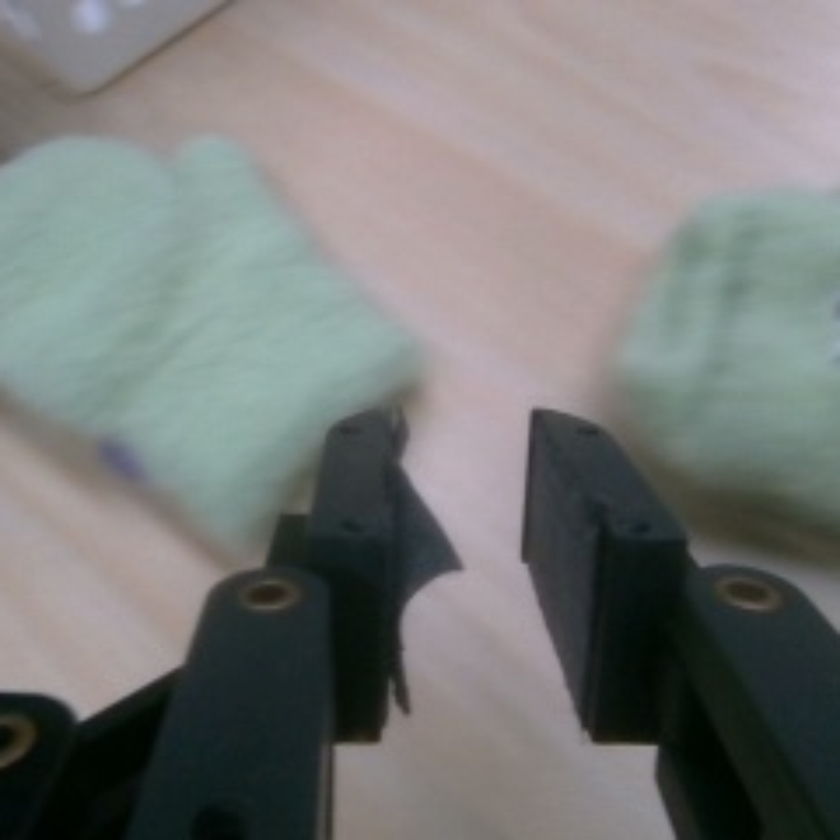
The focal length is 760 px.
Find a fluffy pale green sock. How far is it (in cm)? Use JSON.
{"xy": [127, 288], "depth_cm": 16.7}
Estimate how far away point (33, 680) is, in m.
0.15
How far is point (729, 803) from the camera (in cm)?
6.3
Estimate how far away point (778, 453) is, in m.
0.14
